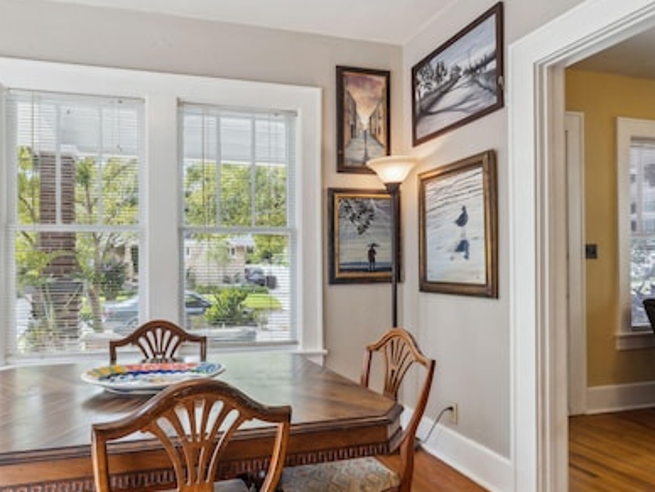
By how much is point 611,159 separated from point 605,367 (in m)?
1.70

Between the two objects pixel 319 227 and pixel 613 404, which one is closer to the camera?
pixel 319 227

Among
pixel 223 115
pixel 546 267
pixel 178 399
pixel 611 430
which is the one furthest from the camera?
pixel 611 430

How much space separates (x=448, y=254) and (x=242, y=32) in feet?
6.36

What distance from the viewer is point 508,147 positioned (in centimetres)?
267

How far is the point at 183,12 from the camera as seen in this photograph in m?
2.95

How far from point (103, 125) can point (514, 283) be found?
2.50m

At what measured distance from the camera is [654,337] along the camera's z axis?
4.42 m

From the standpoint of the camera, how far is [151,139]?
9.41ft

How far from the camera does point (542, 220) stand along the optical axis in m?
2.48

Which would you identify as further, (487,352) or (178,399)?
(487,352)

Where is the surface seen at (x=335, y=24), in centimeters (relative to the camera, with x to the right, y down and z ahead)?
(2, -143, 325)

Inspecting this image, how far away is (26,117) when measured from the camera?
2.64m

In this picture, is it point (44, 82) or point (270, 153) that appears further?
point (270, 153)

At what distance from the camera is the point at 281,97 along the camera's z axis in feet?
10.5

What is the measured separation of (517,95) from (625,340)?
276 cm

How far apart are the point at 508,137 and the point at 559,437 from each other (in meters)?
1.50

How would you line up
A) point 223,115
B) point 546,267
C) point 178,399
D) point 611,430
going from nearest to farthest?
point 178,399, point 546,267, point 223,115, point 611,430

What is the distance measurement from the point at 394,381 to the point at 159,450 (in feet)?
3.80

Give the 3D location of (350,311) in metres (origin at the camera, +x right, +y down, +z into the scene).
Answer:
(0.13, 0.46, 3.35)

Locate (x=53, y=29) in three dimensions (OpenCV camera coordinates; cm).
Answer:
(-163, -128, 269)

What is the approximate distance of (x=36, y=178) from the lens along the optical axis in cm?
264

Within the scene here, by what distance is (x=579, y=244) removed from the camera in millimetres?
4100
